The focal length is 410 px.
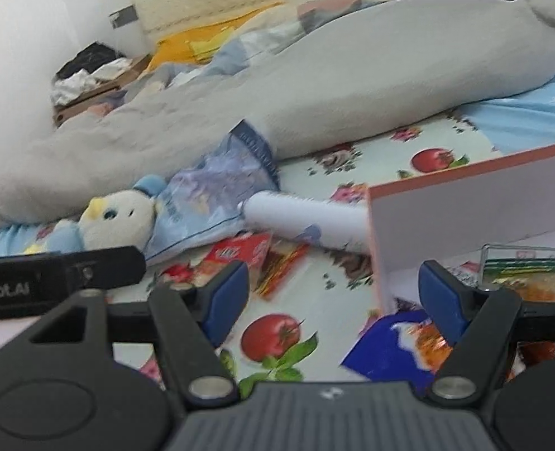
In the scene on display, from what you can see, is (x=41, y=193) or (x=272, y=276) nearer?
(x=272, y=276)

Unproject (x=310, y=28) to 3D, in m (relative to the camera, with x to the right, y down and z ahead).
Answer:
(0.079, -0.518, 1.007)

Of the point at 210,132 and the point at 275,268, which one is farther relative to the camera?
the point at 210,132

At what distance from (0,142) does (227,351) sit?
157.2 centimetres

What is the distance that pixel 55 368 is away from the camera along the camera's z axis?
62 mm

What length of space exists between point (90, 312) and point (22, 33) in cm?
215.2

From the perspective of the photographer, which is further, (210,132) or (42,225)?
(42,225)

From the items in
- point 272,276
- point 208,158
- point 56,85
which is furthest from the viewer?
point 56,85

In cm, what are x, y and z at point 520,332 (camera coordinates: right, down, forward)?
(5.2, 2.5, 7.7)

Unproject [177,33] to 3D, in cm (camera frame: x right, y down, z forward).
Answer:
(-53.0, -94.2, 188.5)

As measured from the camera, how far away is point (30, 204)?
0.81 metres

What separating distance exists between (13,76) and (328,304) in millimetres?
1833

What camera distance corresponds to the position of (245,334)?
455mm

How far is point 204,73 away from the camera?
42.39 inches

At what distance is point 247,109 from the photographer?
769 millimetres

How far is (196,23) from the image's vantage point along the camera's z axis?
186.0 centimetres

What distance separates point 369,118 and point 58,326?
67.0 centimetres

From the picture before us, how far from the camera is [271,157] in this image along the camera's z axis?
0.59 m

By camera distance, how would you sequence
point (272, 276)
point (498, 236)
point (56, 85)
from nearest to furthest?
point (498, 236) < point (272, 276) < point (56, 85)

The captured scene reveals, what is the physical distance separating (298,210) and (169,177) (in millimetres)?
305

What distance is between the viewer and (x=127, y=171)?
0.75 metres

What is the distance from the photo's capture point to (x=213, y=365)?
67mm

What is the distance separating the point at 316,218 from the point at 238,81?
582mm
